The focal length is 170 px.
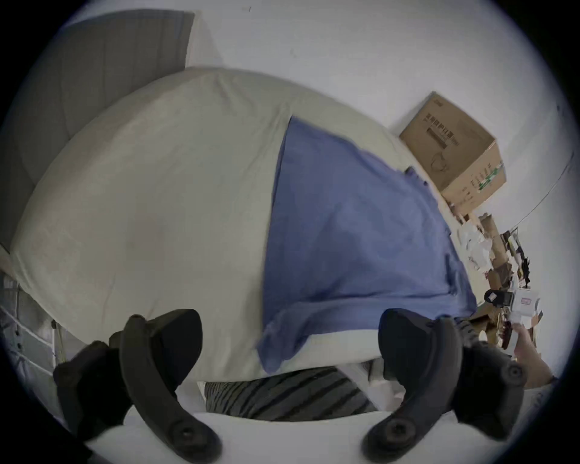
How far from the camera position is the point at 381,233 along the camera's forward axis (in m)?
0.28

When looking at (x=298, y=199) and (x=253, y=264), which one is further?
(x=298, y=199)

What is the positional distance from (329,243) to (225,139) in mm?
247

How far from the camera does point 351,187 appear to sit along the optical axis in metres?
0.31

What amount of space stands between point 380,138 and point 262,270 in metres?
0.81

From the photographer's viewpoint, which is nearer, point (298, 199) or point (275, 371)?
point (275, 371)

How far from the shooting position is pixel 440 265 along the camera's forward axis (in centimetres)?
31.6

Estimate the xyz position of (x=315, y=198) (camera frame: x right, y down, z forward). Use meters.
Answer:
(0.039, -0.053, 0.260)

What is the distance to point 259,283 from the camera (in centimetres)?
17.3

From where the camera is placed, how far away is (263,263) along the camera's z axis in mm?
185

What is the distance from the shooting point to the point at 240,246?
18.5 cm

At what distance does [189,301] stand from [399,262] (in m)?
0.31

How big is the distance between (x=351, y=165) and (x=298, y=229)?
0.769 feet

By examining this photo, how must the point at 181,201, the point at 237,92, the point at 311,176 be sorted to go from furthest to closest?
the point at 237,92
the point at 311,176
the point at 181,201

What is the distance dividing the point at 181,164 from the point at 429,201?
0.70m

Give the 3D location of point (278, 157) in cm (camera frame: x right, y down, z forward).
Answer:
(-2.0, -13.0, 27.9)

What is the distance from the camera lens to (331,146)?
36.6 centimetres

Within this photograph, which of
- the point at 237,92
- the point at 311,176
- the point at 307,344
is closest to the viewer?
the point at 307,344

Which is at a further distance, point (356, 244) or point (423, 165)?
point (423, 165)

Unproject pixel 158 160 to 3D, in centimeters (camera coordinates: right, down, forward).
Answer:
(-19.9, -10.9, 19.5)

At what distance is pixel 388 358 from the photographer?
6.3 cm

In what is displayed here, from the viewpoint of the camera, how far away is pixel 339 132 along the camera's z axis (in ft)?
1.48

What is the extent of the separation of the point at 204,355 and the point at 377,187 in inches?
16.56
